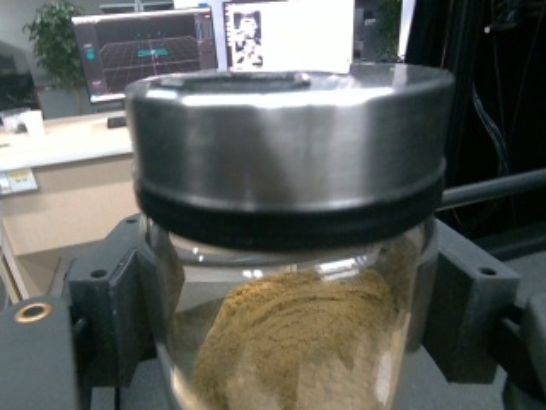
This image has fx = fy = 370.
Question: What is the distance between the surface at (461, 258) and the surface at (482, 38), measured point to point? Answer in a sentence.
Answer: In the real scene, the surface at (461, 258) and the surface at (482, 38) are separated by 47.1 inches, point to point.

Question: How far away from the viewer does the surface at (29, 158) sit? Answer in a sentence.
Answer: In this image, the depth of the surface at (29, 158) is roughly 46.5 inches.

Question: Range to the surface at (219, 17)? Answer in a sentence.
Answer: The z-distance from the camera to the surface at (219, 17) is 61.6 inches.

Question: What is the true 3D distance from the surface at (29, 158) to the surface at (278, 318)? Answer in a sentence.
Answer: The vector from the surface at (29, 158) to the surface at (278, 318) has a length of 54.9 inches.

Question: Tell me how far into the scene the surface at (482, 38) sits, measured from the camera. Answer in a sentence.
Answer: The surface at (482, 38) is at a depth of 41.3 inches.

